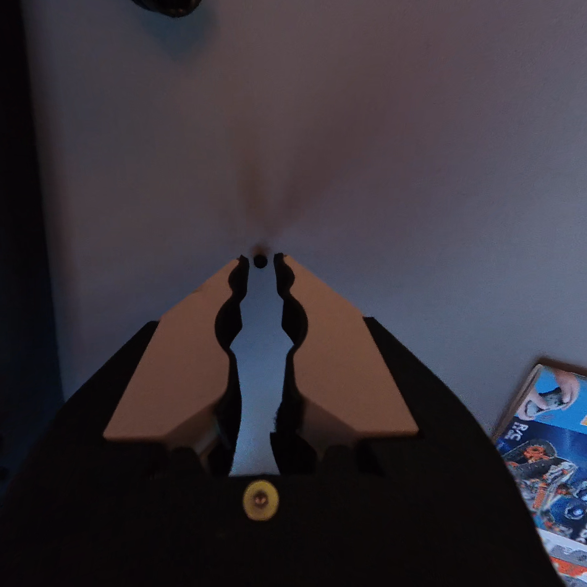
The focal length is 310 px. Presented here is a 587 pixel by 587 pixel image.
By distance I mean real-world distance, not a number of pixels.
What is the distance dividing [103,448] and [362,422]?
5.3 centimetres

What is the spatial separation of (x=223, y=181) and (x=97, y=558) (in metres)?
0.14

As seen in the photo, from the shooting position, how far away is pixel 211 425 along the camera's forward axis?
0.07m

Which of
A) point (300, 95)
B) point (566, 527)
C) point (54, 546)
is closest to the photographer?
point (54, 546)

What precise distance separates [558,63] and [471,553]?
208 millimetres

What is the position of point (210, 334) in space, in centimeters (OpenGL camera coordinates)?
(-2.5, -1.2, -8.8)

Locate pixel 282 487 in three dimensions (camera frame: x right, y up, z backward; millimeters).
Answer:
(-2, -33, -53)

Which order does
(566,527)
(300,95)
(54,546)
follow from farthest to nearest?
(566,527) → (300,95) → (54,546)

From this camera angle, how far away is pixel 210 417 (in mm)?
68

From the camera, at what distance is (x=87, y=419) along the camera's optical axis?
0.06 metres

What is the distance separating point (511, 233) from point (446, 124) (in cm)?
7.0

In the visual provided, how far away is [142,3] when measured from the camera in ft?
0.37

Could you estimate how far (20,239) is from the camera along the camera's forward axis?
13.2cm

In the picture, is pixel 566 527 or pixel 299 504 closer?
pixel 299 504

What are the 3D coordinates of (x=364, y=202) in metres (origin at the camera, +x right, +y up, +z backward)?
(0.035, 0.048, -0.163)

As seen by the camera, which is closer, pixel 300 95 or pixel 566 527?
pixel 300 95

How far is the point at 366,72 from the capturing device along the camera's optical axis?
145 mm

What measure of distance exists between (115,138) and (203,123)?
0.04m

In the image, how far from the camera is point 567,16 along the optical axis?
15.0 cm

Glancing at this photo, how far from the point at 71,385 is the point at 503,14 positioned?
0.954 ft

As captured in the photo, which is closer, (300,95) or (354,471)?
(354,471)

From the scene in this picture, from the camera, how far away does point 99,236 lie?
14.9cm

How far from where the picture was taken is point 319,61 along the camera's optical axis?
0.14m
